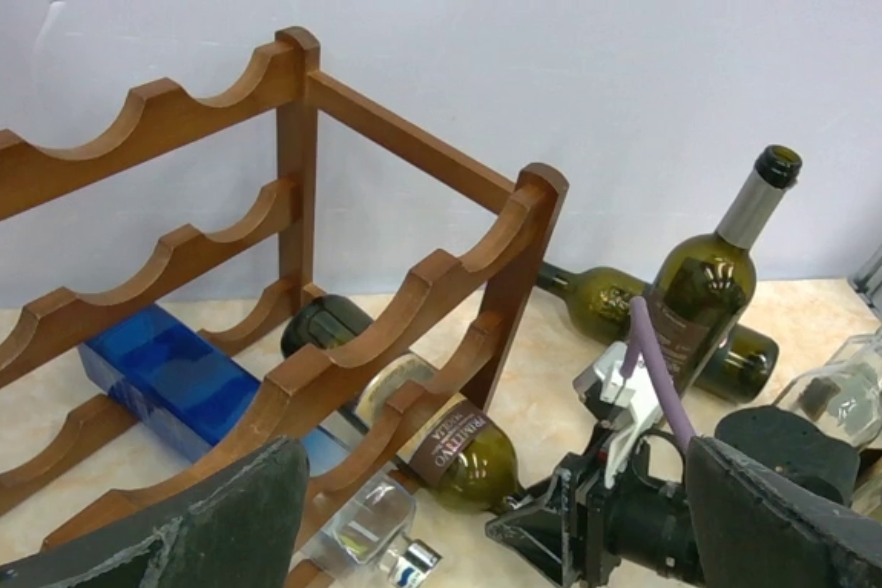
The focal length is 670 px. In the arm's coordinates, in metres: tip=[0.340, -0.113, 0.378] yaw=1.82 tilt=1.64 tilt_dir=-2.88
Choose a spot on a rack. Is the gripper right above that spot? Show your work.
Rack: at (447, 275)
Where the gripper would land: below the picture
Error right in the picture: about -0.006 m
Error up in the picture: about 0.183 m
Picture right, in the arm's axes = (cos(yaw), sin(yaw)) = (cos(1.82), sin(1.82)) = (-0.247, 0.969)
Picture up, in the arm's axes = (-sin(yaw), cos(yaw)) = (-0.969, -0.247)
Move = error right * picture right + error up * picture up = -0.006 * (-0.247, 0.969) + 0.183 * (-0.969, -0.247) = (-0.176, -0.051) m
Goal = tip + move = (0.340, -0.113) + (-0.176, -0.051) = (0.164, -0.164) m
Distance to move = sqrt((-0.176)^2 + (-0.051)^2) = 0.183 m
Lined up (within 0.02 m)? 0.183 >= 0.02, so no
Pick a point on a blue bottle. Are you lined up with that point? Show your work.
Blue bottle: at (177, 376)
Where the gripper would land: below the picture
Error right in the picture: about -0.178 m
Error up in the picture: about 0.236 m
Picture right, in the arm's axes = (cos(yaw), sin(yaw)) = (cos(1.82), sin(1.82)) = (-0.247, 0.969)
Picture up, in the arm's axes = (-sin(yaw), cos(yaw)) = (-0.969, -0.247)
Move = error right * picture right + error up * picture up = -0.178 * (-0.247, 0.969) + 0.236 * (-0.969, -0.247) = (-0.185, -0.231) m
Goal = tip + move = (0.340, -0.113) + (-0.185, -0.231) = (0.155, -0.344) m
Distance to move = sqrt((-0.185)^2 + (-0.231)^2) = 0.296 m
Lined up (within 0.02 m)? 0.296 >= 0.02, so no
